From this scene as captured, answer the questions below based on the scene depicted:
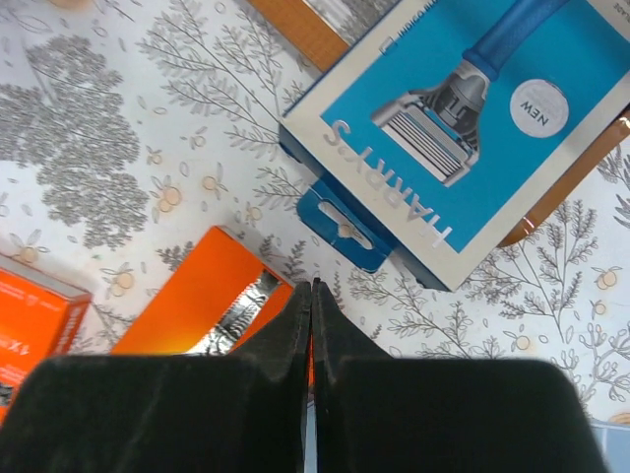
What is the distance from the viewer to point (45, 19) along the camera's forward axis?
0.232 meters

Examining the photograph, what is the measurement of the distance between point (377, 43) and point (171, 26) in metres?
0.137

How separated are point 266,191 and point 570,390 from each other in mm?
217

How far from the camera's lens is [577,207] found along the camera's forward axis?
24.4 centimetres

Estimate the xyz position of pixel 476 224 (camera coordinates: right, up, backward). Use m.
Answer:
(0.074, 0.008, -0.178)

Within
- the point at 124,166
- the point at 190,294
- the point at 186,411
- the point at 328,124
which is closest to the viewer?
the point at 186,411

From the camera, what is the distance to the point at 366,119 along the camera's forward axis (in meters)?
0.175

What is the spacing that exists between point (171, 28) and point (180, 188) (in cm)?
9.8

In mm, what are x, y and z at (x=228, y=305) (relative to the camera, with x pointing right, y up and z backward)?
(-48, -36, -216)

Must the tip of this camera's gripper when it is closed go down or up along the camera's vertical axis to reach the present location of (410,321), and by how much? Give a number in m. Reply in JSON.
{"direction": "down", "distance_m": 0.032}

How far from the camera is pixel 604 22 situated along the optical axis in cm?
18.2

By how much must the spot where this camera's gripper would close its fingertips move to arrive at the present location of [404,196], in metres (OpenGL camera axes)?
(0.042, 0.039, -0.026)

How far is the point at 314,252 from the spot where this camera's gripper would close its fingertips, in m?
0.092

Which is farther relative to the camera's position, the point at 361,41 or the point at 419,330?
the point at 419,330

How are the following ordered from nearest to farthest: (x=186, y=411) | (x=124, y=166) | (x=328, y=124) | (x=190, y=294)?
(x=186, y=411), (x=328, y=124), (x=190, y=294), (x=124, y=166)

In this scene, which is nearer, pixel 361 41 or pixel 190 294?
pixel 361 41

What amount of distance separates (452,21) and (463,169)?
69 mm

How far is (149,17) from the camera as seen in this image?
234 millimetres

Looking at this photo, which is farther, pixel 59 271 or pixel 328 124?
pixel 59 271

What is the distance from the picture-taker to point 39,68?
233 millimetres

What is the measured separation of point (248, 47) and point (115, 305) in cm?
17.9

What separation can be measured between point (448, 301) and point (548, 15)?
0.160 metres

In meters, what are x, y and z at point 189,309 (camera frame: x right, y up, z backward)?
(-0.070, -0.039, -0.216)

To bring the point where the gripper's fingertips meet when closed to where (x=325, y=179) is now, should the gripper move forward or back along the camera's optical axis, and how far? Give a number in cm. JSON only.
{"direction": "forward", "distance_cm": 3.4}

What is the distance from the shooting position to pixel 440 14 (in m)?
0.177

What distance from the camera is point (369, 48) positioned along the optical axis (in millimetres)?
175

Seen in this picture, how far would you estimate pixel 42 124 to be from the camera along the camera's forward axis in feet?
0.768
